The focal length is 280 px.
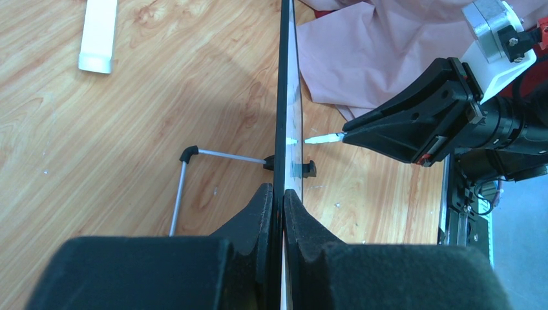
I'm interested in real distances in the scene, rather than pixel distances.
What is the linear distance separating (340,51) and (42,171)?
43.9 centimetres

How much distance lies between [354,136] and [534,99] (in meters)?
0.163

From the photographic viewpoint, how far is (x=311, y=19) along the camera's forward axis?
519 mm

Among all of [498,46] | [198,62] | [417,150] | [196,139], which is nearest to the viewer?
[498,46]

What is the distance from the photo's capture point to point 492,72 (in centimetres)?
23.0

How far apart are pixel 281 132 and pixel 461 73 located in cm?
20.6

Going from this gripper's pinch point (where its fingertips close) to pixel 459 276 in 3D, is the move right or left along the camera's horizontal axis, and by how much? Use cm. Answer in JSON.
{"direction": "right", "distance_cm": 2.1}

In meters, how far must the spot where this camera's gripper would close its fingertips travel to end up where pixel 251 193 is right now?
0.201

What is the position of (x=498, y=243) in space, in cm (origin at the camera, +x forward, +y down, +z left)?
(51.8, 16.0, -41.3)

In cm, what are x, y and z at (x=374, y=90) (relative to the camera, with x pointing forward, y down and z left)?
(45.5, -11.1, -15.6)

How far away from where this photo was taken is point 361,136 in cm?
30.9

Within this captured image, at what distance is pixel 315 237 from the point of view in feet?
0.263

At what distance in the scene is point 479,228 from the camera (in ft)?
1.647

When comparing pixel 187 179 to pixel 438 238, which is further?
pixel 438 238

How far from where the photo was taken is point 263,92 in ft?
1.348

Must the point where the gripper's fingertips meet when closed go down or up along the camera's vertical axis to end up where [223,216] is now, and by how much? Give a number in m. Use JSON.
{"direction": "down", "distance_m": 0.049}

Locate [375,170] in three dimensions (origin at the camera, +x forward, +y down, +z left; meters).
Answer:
(0.450, 0.021, -0.157)

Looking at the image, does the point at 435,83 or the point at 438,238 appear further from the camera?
the point at 438,238

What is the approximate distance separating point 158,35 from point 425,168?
1.592 ft

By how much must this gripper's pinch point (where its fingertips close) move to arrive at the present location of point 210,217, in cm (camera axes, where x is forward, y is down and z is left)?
(16.5, 4.9, 7.6)

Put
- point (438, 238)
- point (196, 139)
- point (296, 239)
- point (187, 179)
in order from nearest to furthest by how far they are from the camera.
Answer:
point (296, 239) → point (187, 179) → point (196, 139) → point (438, 238)

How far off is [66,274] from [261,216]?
0.070m

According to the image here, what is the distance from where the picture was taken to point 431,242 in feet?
1.463

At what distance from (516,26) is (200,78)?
32.8 centimetres

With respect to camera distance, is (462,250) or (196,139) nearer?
(462,250)

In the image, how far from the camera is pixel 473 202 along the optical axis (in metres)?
0.517

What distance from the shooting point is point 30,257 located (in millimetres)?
237
